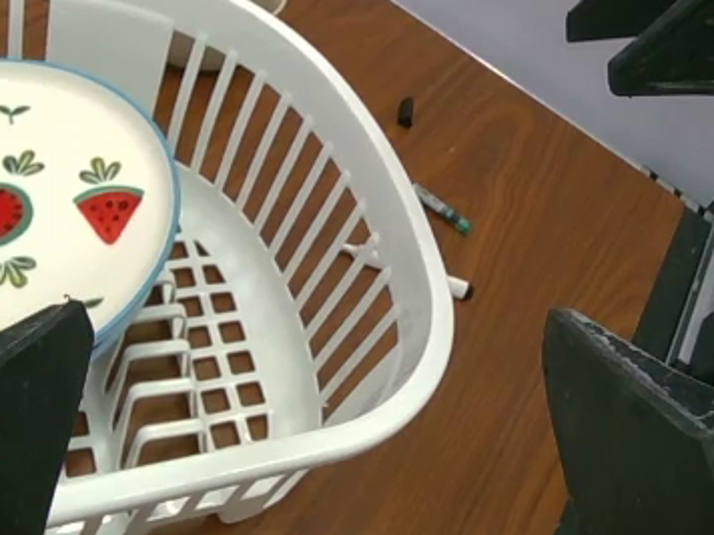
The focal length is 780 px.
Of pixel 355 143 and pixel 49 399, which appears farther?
pixel 355 143

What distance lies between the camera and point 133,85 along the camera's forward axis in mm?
492

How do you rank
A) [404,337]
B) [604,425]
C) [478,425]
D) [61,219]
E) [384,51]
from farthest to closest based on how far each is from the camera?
1. [384,51]
2. [478,425]
3. [61,219]
4. [404,337]
5. [604,425]

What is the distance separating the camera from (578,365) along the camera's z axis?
127mm

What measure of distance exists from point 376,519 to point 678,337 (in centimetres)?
33.0

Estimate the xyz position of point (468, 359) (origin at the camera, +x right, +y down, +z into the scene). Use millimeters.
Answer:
(79, 64, 562)

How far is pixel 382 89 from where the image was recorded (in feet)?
2.33

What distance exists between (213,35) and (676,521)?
1.394 feet

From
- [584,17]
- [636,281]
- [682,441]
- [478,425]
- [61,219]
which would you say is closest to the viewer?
[682,441]

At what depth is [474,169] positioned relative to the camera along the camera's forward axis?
0.69 metres

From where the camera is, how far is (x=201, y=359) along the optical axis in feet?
1.59

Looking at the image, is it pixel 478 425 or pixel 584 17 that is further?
pixel 478 425

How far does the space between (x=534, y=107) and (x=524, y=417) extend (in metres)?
0.36

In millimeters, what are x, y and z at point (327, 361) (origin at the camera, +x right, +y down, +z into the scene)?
(-18, 59, 503)

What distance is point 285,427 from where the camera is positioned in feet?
1.54

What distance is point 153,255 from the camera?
1.299 feet

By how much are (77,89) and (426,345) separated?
0.25 meters

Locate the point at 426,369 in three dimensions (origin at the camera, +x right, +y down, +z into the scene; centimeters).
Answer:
(2.9, 4.2, 33.6)

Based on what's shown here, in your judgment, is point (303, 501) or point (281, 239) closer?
point (303, 501)

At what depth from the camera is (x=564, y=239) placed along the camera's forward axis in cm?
67.7

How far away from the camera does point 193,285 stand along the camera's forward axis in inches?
20.17

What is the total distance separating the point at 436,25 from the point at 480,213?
0.32 meters

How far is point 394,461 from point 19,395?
39.7cm
